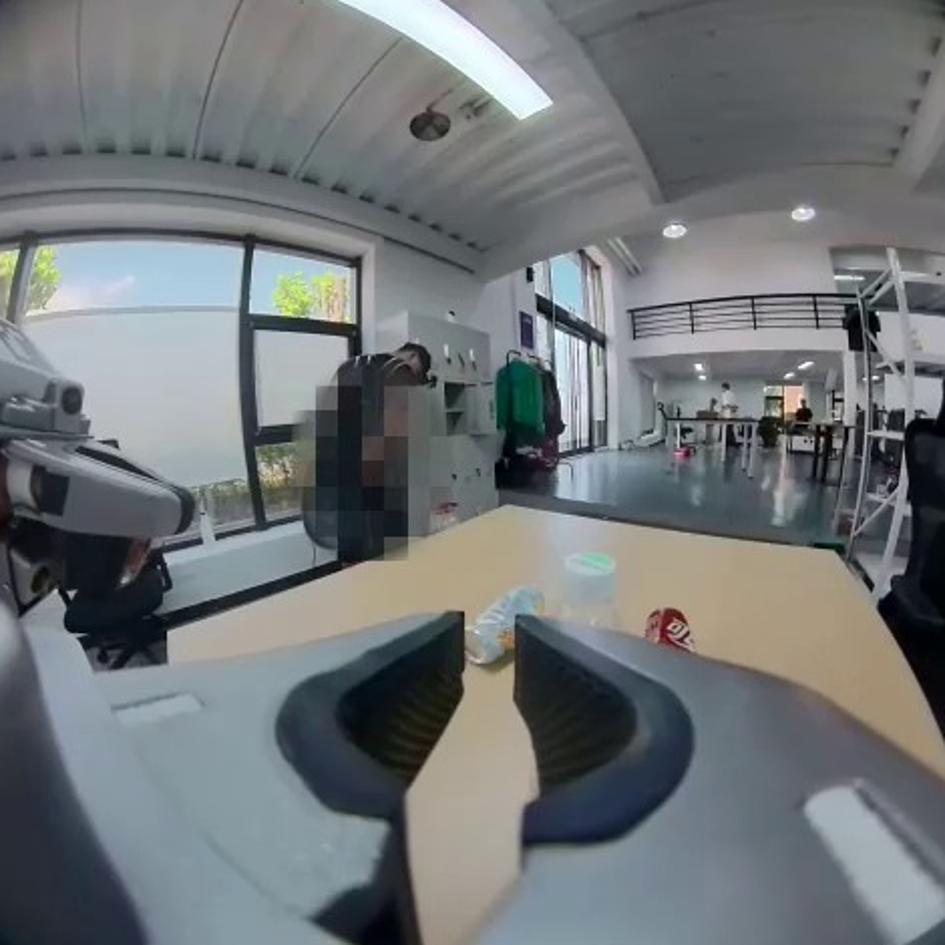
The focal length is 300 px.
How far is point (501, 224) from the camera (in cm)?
234.6
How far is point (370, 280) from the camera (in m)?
2.19
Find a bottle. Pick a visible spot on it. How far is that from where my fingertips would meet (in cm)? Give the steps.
Where the fingertips would meet: at (472, 617), depth ≈ 10.7 cm
Bottle: at (590, 572), depth ≈ 16.4 cm
Ahead = object depth − fingertip depth = 16.4 − 10.7 = 5.7 cm
Right of the fingertips ≈ 6.3 cm
Down from the fingertips ≈ 0.2 cm
Total distance = √(ahead² + right² + down²) = √(5.7² + 6.3² + 0.2²) = 8.5 cm
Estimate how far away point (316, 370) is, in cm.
224.0
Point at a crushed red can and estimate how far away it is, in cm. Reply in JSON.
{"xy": [666, 628], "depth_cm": 33.9}
